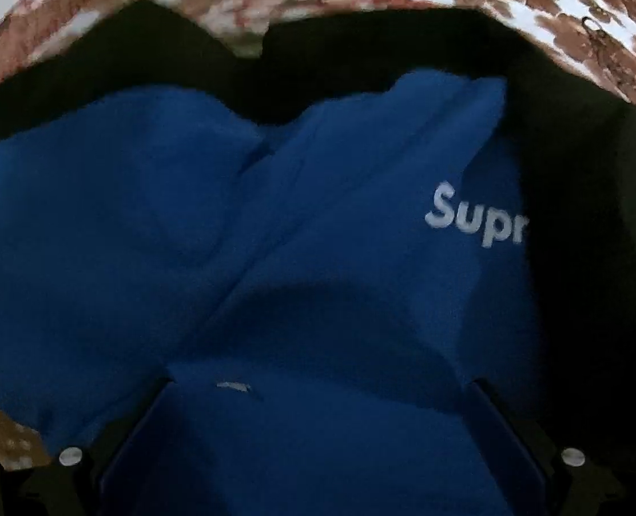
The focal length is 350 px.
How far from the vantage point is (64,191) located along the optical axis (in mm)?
133

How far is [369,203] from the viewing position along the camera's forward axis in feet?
0.445

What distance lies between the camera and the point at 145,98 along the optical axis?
0.444ft

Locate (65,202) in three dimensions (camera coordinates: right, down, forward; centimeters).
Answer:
(-11.7, -2.9, 13.2)

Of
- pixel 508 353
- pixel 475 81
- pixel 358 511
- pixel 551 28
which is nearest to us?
pixel 358 511

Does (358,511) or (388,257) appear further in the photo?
(388,257)

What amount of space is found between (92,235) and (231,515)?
12.0cm

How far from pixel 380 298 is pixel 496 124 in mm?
114

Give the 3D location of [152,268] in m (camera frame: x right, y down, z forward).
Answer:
(-0.063, 0.003, 0.123)

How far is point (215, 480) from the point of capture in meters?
0.092

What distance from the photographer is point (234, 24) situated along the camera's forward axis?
21.0cm

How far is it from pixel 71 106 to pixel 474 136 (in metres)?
0.212

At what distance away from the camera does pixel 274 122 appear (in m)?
0.160

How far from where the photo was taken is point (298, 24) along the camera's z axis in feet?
0.579

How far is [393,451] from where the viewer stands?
9.9cm

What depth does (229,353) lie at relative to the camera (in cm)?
11.3

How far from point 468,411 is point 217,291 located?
3.82 inches

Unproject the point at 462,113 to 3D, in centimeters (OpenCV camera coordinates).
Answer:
(7.0, -7.2, 15.2)

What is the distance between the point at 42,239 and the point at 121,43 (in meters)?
0.110

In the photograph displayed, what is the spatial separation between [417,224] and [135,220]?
113 millimetres

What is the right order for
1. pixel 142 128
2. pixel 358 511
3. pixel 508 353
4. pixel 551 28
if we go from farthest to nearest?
1. pixel 551 28
2. pixel 142 128
3. pixel 508 353
4. pixel 358 511

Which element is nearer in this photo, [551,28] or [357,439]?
[357,439]

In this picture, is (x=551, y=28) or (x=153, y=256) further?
(x=551, y=28)
